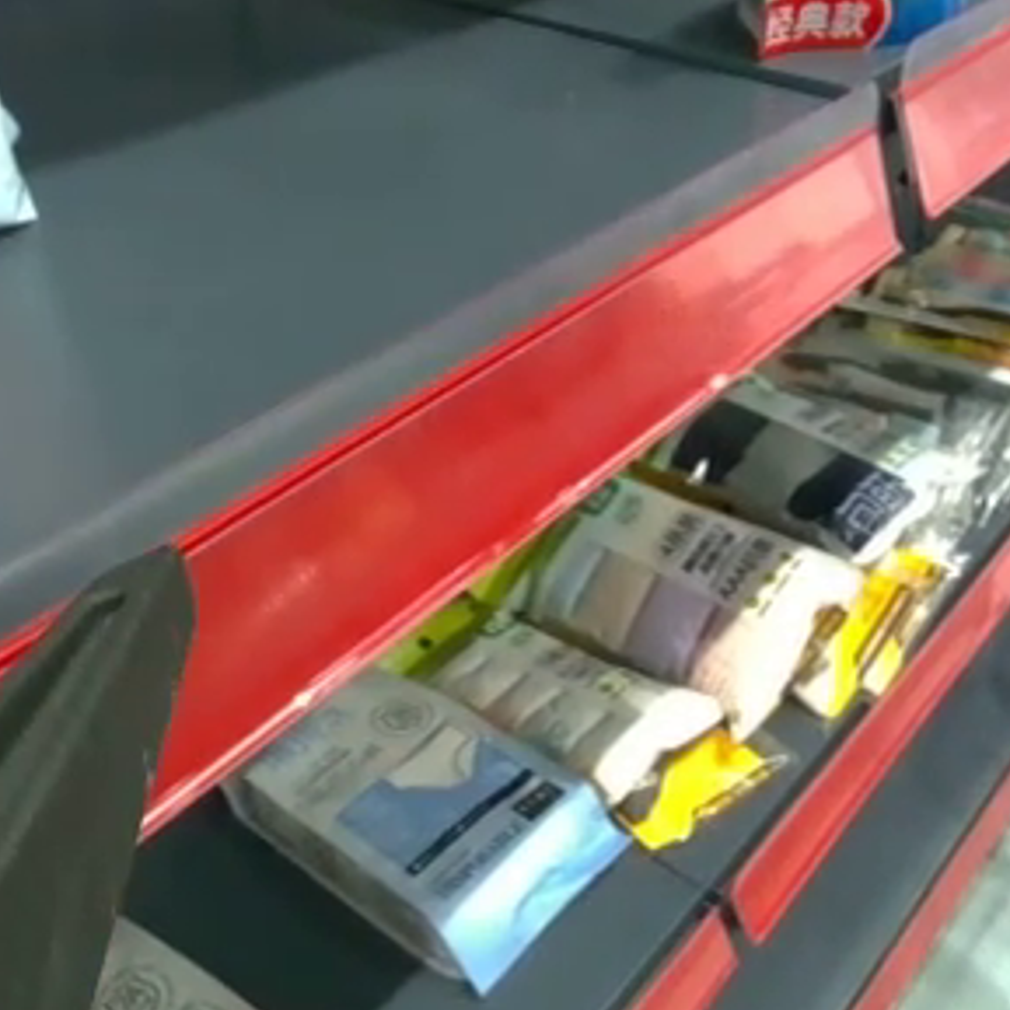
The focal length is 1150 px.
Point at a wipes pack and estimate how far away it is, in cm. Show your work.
Location: (428, 816)
Endpoints: (354, 907), (496, 730)
Size in pixels = sqrt((496 - 354)^2 + (907 - 730)^2) = 227 px
Physical size ≈ 12.4 cm
Distance from the camera = focal length * physical size / size in pixels = 1150 * 12.4 / 227 = 62.8 cm
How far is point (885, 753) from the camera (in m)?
0.748
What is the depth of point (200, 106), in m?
0.335
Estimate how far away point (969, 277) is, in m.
1.078
